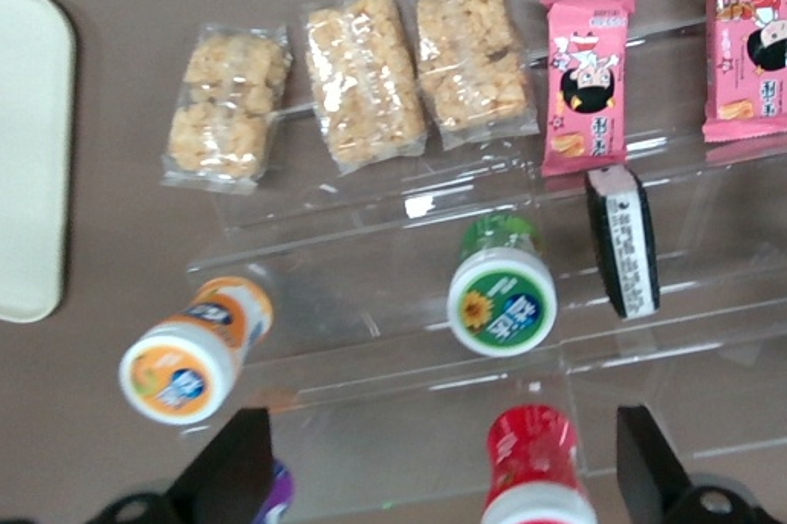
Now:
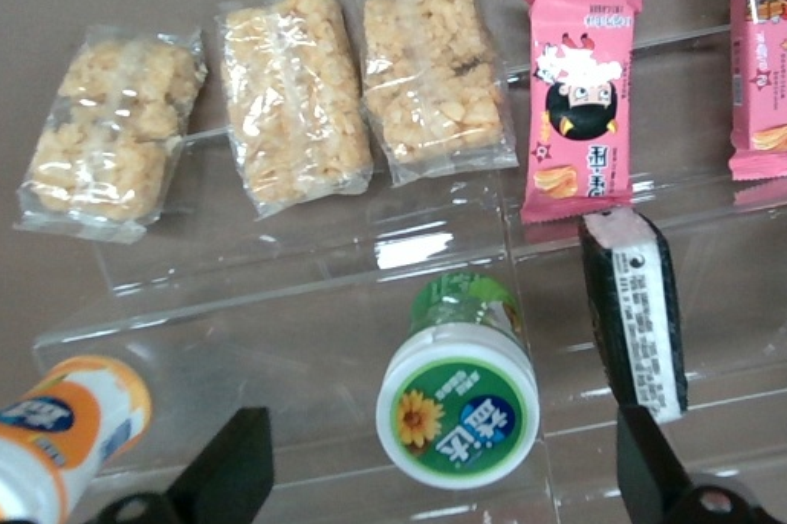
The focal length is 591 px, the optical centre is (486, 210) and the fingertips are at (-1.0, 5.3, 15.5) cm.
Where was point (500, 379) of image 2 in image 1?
[530, 283]
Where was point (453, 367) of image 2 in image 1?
[499, 275]
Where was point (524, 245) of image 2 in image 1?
[544, 193]
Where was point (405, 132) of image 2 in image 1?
[453, 108]
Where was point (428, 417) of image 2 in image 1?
[482, 308]
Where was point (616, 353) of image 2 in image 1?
[609, 269]
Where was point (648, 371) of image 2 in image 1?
[631, 281]
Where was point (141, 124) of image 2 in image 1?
[248, 103]
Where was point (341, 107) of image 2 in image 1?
[402, 88]
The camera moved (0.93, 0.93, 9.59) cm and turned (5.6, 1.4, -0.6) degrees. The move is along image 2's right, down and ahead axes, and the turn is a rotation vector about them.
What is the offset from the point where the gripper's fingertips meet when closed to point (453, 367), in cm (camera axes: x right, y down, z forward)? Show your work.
Same point in image 1: (499, 275)
Lens distortion: small
With the camera's turn undone = (499, 275) rotated by (-5.6, -1.4, 0.6) degrees = (484, 334)
Shift in y = 334 − 367 = -33 px
Pixels from centre = 334 − 210 = 124 px
Depth = (focal length × move down − pixels from centre × move ahead) / shift = (591 × 0.93 − 124 × 9.59) / (-33) = (549.63 − 1189.16) / (-33) = -639.53 / (-33) = 19.4 cm
Right of the camera = (x − centre x) × depth / focal length = (453 − 486) × 19.4 / 591 = -1.1 cm
Down from the camera = (y − centre y) × depth / focal length = (367 − 210) × 19.4 / 591 = 5.2 cm
Offset = (right, down, depth) − fingertips = (-1.1, 5.2, 19.4) − (-1.0, 5.3, 15.5) = (-0.1, -0.1, 3.9) cm
Between the fingers? no
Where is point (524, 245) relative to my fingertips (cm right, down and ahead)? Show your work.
Same point in image 1: (544, 193)
Lens distortion: small
With the camera's turn undone = (544, 193) rotated by (-5.6, -1.4, 0.6) degrees = (529, 251)
Shift in y = 251 − 245 = 6 px, too small to triangulate
Estimated depth ≈ 29.3 cm
Right of the camera = (x − centre x) × depth / focal length = (524 − 486) × 29.3 / 591 = 1.9 cm
Down from the camera = (y − centre y) × depth / focal length = (245 − 210) × 29.3 / 591 = 1.7 cm
Offset = (right, down, depth) − fingertips = (1.9, 1.7, 29.3) − (-1.0, 5.3, 15.5) = (2.9, -3.6, 13.8) cm
Between the fingers? no
